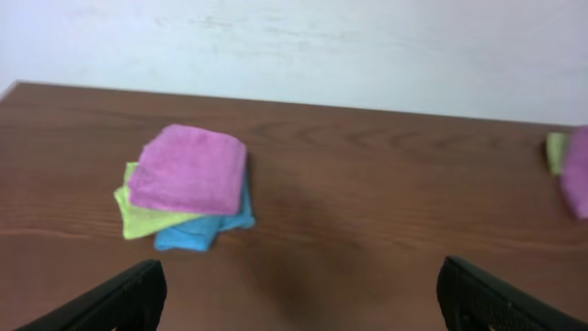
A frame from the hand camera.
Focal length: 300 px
To center on the cloth at x=186, y=179, the arm must translate left.
